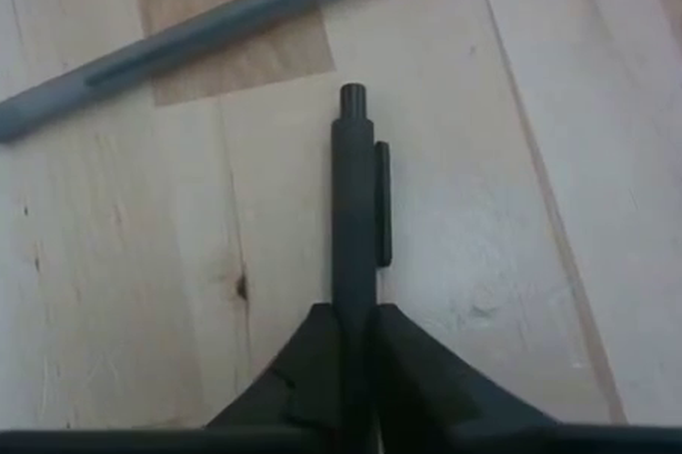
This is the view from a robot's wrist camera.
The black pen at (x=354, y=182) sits 3.9 cm from the gripper's fingertips.
